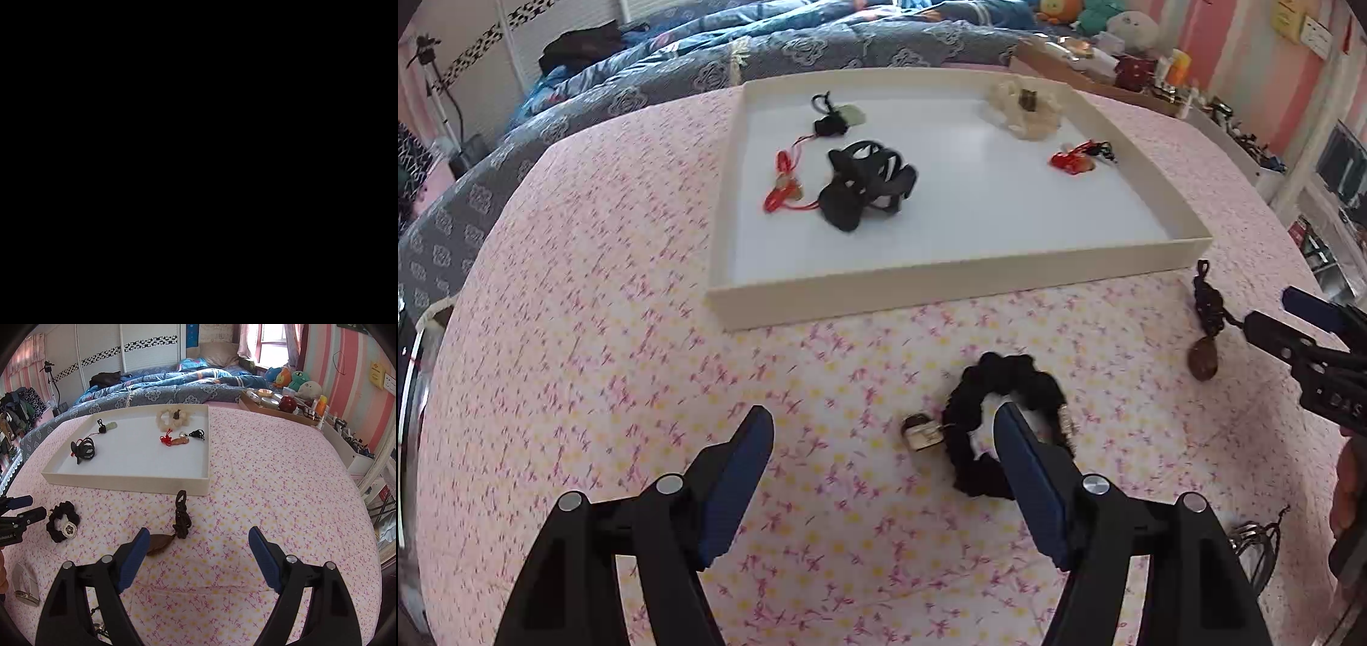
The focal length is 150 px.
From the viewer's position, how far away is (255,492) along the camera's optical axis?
0.204m

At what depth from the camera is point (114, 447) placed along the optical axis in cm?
26.8

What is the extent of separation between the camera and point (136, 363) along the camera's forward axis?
5.787 feet

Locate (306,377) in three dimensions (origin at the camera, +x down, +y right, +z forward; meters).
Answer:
(-0.762, 0.753, 0.653)

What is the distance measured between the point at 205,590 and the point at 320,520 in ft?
0.622

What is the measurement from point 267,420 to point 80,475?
0.435m

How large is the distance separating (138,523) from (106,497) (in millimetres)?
71

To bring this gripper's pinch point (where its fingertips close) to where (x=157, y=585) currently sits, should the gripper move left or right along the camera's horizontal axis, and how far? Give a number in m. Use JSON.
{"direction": "left", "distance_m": 0.043}

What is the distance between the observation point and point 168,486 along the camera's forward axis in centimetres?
18.6

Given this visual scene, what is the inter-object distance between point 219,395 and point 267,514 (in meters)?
0.661

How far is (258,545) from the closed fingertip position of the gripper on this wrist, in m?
0.055

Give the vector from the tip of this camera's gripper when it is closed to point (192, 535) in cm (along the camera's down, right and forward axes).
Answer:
(1.9, -0.8, 3.6)

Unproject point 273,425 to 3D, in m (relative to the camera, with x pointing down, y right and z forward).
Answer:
(-0.157, 0.195, 0.338)

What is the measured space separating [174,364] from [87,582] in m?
2.703

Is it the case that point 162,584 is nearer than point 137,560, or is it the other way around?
point 137,560

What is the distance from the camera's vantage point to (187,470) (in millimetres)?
227

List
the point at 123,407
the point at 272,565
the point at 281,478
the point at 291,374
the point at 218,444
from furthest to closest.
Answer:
the point at 291,374 → the point at 123,407 → the point at 218,444 → the point at 281,478 → the point at 272,565

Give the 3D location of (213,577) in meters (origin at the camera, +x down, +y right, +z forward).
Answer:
(0.092, 0.016, 0.135)

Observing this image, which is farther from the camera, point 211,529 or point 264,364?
point 264,364

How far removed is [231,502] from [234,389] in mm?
684

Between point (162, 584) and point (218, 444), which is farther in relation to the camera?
point (218, 444)

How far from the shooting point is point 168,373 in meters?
1.202

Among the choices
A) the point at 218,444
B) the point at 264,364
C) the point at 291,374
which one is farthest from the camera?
the point at 264,364

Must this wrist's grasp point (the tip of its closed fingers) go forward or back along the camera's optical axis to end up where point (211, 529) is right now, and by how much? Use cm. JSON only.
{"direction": "forward", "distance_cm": 4.1}

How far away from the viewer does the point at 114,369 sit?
176.3 cm

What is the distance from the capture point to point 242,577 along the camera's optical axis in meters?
0.134

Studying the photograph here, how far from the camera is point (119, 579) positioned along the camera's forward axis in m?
0.058
